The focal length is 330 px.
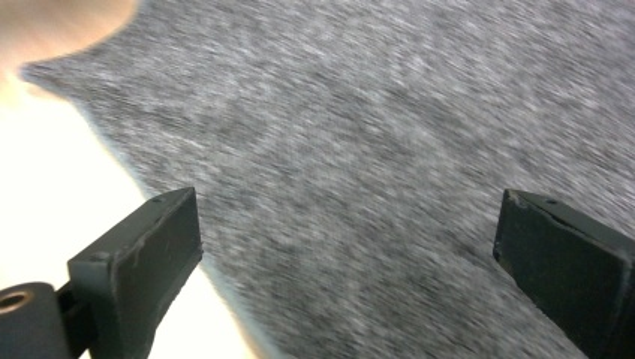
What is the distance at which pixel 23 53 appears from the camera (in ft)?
0.617

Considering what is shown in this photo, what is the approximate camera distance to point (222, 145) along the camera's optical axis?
0.512ft

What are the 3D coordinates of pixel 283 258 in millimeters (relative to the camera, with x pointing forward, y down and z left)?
(134, 32, 14)

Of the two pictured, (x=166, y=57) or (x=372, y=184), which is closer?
(x=372, y=184)

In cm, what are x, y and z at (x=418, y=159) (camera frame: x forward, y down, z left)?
(14.8, -0.9, -4.6)

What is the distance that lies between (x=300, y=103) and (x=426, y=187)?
7.2 cm

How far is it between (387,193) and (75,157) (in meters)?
0.151

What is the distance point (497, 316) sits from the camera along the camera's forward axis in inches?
4.78

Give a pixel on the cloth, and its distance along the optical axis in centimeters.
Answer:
[375, 135], 15.3 centimeters

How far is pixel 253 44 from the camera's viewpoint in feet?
0.590

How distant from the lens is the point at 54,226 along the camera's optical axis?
0.476ft

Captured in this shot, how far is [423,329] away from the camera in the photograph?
0.121 m

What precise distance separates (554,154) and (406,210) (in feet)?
0.239

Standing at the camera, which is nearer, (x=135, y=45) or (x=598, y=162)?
(x=598, y=162)

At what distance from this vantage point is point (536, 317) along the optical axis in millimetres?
120

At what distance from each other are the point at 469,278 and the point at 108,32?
23.1cm

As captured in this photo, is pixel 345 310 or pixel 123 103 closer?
pixel 345 310

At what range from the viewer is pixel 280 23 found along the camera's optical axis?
0.185m
